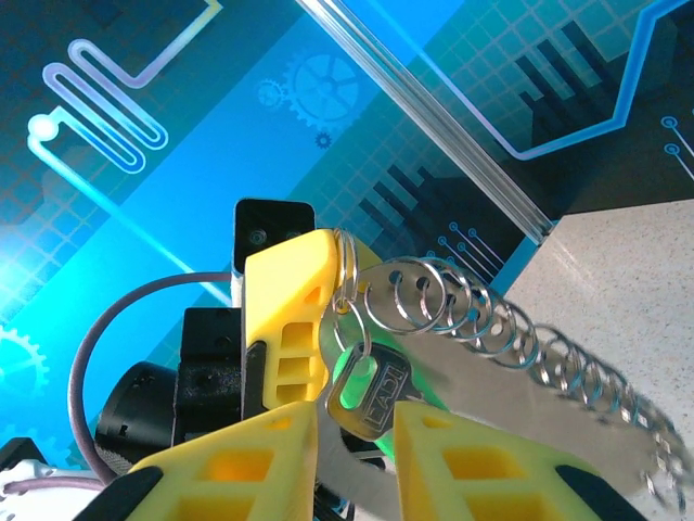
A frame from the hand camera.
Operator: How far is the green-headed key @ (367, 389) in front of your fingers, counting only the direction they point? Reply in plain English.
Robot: Around 1.8 centimetres forward.
